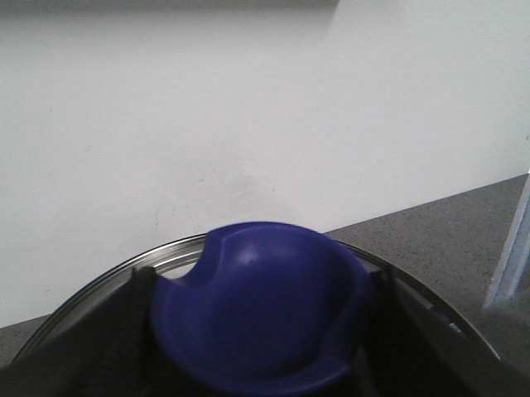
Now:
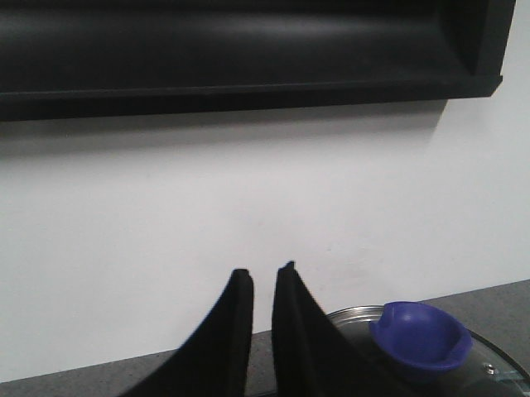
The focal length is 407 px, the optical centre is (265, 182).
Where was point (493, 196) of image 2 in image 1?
[405, 102]
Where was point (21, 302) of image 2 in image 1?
out of view
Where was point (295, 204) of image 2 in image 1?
[142, 116]
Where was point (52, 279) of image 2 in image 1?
out of view
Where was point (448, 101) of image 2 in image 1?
out of view
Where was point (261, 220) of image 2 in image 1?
[90, 141]
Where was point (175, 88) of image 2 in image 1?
out of view
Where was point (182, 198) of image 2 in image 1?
out of view
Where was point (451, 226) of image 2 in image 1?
[357, 141]
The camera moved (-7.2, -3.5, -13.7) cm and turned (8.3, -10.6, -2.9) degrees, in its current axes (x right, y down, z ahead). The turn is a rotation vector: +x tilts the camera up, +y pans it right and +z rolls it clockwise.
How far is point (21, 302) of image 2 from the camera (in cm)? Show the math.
Same point in image 1: out of view, so can't triangulate
Estimated depth ≈ 43.6 cm
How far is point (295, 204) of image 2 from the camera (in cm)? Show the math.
Same point in image 1: (142, 116)
Lens distortion: small
Corrected for the turn = (142, 116) rotated by (-8.3, 10.6, 2.9) degrees = (224, 173)
Parallax in x = 224 − 295 = -71 px
Pixels from centre = 224 − 265 = -41 px
Depth = (focal length × move right − pixels from centre × move ahead) ÷ parallax = (407 × (-7.2) − (-41) × (-13.7)) ÷ (-71) = (-2930.4 − 561.7) ÷ (-71) = -3492.1 ÷ (-71) = 49.2 cm
